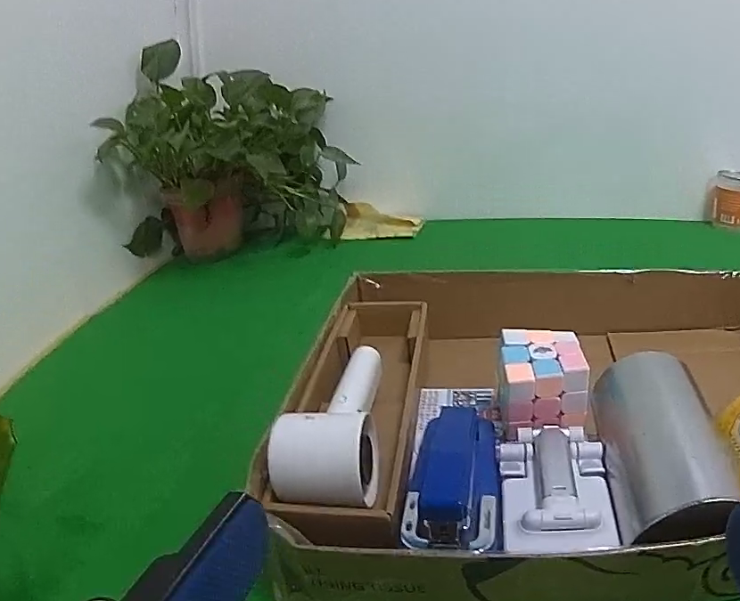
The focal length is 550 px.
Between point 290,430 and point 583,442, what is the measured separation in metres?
0.196

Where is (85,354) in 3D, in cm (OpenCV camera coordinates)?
(-40.8, 6.8, 70.0)

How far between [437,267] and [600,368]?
36.6 cm

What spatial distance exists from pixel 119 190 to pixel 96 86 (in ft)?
0.627

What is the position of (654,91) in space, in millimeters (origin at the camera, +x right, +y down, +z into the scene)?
(491, -390, 841)

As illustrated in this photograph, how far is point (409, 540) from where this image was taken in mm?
293

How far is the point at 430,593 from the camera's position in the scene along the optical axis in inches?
10.40

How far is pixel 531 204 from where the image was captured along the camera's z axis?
99.2 cm

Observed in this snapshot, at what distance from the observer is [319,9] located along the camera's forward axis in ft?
3.034

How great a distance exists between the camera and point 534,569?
24.4 centimetres

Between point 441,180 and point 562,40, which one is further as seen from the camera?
point 441,180

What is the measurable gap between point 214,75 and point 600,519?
3.277 feet

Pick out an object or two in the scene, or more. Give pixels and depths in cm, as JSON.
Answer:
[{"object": "pastel puzzle cube", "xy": [543, 382], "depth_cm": 34.7}, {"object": "silver cylinder", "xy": [654, 446], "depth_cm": 27.9}, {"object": "blue stapler", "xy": [450, 475], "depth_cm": 28.7}, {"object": "open cardboard box", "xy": [491, 576], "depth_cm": 25.1}, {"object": "white folding stand", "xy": [558, 494], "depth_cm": 29.6}]

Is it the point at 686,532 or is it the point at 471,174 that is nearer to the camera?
the point at 686,532

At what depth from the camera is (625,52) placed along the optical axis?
0.828 meters

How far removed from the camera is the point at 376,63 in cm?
94.9

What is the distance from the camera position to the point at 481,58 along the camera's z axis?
2.953 ft

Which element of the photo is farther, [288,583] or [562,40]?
[562,40]
